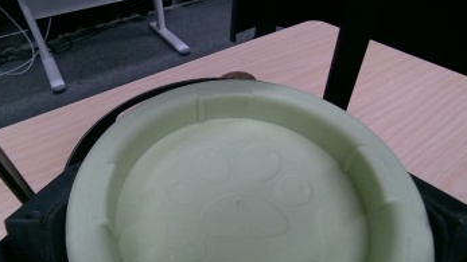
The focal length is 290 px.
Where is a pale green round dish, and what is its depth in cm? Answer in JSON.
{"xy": [246, 214], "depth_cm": 7.4}
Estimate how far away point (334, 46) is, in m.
0.448
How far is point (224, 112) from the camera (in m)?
0.089
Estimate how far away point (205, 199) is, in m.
0.076
